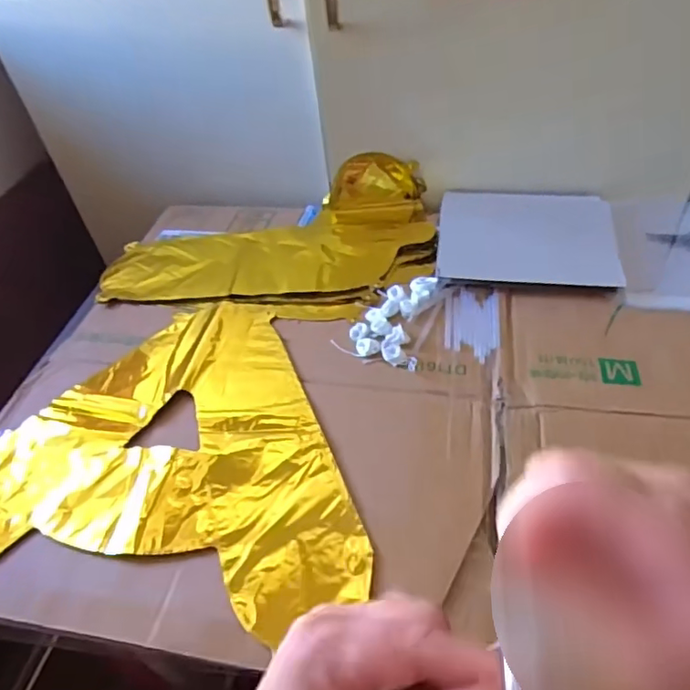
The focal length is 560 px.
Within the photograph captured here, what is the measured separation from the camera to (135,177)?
40.17 inches

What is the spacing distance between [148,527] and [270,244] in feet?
1.286

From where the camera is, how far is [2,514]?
469 millimetres

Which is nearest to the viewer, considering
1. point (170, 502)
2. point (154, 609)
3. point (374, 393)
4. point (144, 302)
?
point (154, 609)

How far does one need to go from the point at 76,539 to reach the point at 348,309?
0.340 m

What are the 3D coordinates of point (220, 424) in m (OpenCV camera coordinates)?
(-0.116, 0.074, 0.517)

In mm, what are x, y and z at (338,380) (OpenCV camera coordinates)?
(-7, 34, 544)

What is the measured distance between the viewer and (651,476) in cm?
17.5

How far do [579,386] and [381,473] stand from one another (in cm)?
20.1

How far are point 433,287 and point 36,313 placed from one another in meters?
0.857

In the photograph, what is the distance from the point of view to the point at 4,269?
1.037 meters

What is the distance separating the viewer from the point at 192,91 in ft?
3.321

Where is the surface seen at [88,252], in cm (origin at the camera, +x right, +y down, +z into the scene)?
(-54.5, -19.7, 118.7)

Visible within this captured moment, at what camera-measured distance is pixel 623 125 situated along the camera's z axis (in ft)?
2.168

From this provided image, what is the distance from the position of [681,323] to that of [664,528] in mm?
467

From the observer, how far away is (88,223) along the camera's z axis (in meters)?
1.021

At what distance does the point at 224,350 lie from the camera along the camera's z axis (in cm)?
58.3

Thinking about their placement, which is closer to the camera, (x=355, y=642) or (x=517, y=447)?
(x=355, y=642)

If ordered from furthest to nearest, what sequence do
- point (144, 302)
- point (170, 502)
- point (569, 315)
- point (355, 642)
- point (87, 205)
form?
point (87, 205) > point (144, 302) > point (569, 315) > point (170, 502) > point (355, 642)

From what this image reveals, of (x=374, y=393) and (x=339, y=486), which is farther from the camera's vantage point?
(x=374, y=393)

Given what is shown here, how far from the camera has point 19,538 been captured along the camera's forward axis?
456 millimetres

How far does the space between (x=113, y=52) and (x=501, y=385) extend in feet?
2.763
